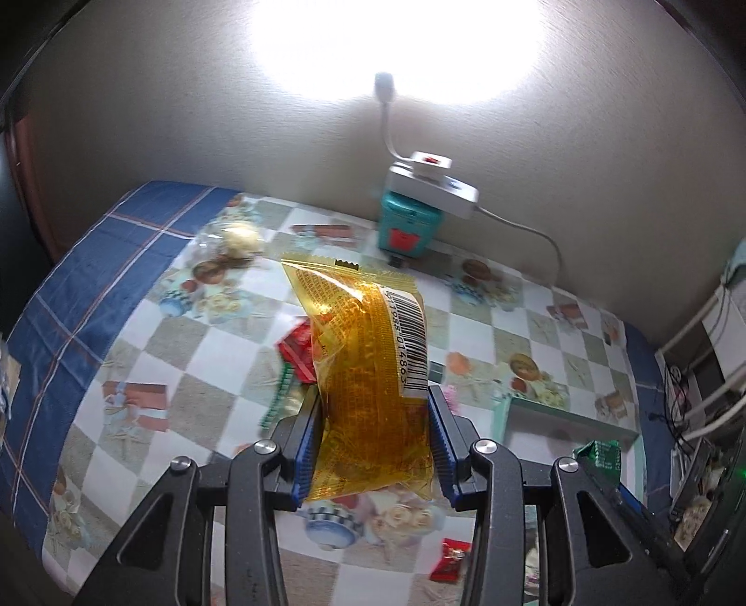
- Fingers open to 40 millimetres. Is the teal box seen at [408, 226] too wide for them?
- yep
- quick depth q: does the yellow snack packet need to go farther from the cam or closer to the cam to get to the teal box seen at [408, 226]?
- farther
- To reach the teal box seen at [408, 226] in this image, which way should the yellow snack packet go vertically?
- up
